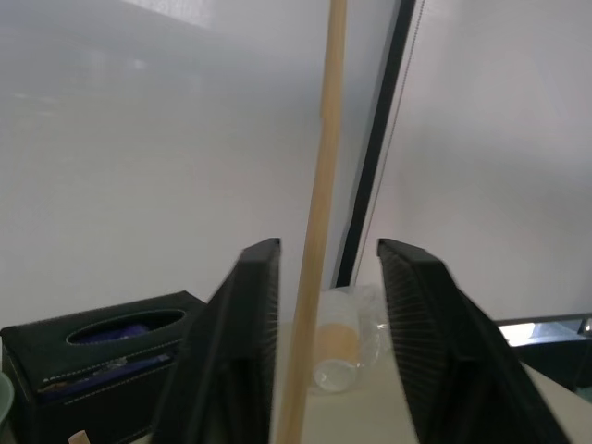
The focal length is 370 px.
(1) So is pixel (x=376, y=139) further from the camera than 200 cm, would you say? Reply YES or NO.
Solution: NO
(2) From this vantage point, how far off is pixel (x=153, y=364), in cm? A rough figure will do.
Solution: Approximately 35 cm.
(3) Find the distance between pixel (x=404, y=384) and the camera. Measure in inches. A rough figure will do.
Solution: It's about 3 in away.
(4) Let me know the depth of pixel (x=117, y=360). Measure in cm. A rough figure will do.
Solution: Its depth is about 32 cm.
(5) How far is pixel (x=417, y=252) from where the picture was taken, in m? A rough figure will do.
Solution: Close to 0.09 m.
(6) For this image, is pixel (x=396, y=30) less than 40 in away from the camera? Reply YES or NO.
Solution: YES
